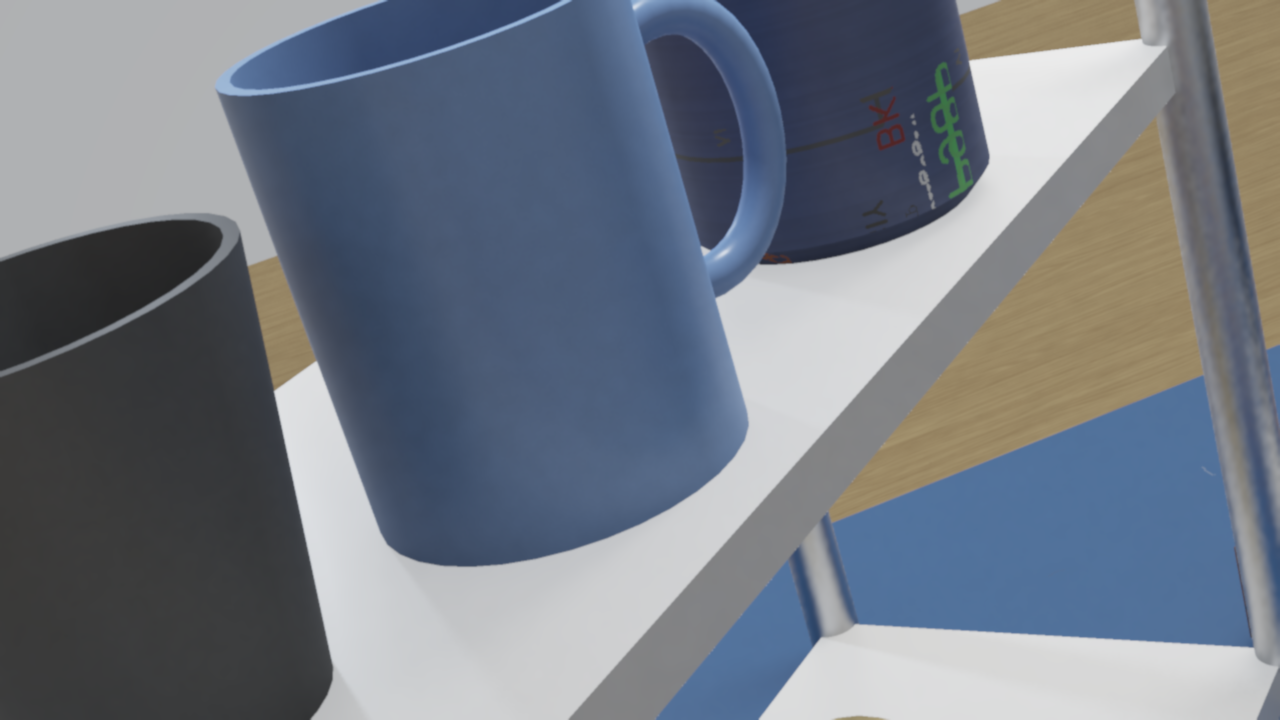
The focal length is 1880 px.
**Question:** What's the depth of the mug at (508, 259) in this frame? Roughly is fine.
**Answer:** About 35 cm

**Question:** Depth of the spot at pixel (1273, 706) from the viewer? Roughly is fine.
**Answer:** About 65 cm

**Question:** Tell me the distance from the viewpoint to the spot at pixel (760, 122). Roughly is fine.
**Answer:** About 42 cm

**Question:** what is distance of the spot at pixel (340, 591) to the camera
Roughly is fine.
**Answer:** About 38 cm

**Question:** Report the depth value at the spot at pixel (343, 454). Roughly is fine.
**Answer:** About 45 cm

